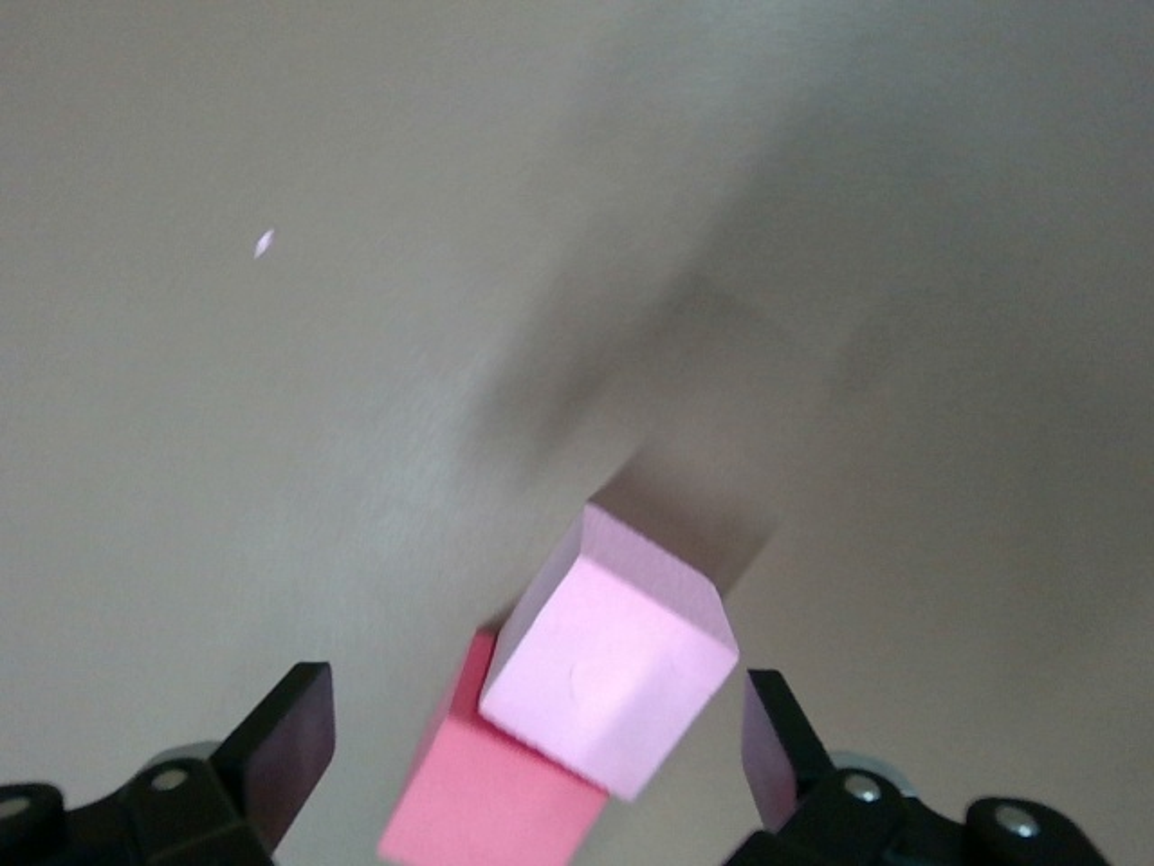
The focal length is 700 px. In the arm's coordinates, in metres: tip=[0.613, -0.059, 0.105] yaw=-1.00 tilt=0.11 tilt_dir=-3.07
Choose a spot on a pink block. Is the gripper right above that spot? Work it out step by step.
Pink block: at (613, 650)
Where the gripper would land: (557, 611)
Gap right in the picture ≈ 0.017 m
Gap up in the picture ≈ -0.013 m
Picture right, in the arm's axes = (cos(yaw), sin(yaw)) = (cos(-1.00), sin(-1.00)) = (0.540, -0.841)
Picture up, in the arm's axes = (-sin(yaw), cos(yaw)) = (0.841, 0.540)
Move = gap right × picture right + gap up × picture up = 0.017 × (0.540, -0.841) + (-0.013) × (0.841, 0.540) = (-0.002, -0.021) m
Goal = tip + move = (0.613, -0.059) + (-0.002, -0.021) = (0.611, -0.080) m
Length of the move = √((-0.002)² + (-0.021)²) = 0.021 m
Lined up (within 0.02 m)? 0.021 ≥ 0.02, so no
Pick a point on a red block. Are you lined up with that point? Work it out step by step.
Red block: at (496, 796)
Where the gripper would land: (557, 611)
Gap right in the picture ≈ -0.022 m
Gap up in the picture ≈ -0.066 m
Picture right, in the arm's axes = (cos(yaw), sin(yaw)) = (cos(-1.00), sin(-1.00)) = (0.540, -0.841)
Picture up, in the arm's axes = (-sin(yaw), cos(yaw)) = (0.841, 0.540)
Move = gap right × picture right + gap up × picture up = -0.022 × (0.540, -0.841) + (-0.066) × (0.841, 0.540) = (-0.067, -0.017) m
Goal = tip + move = (0.613, -0.059) + (-0.067, -0.017) = (0.546, -0.076) m
Length of the move = √((-0.067)² + (-0.017)²) = 0.069 m
Lined up (within 0.02 m)? 0.069 ≥ 0.02, so no
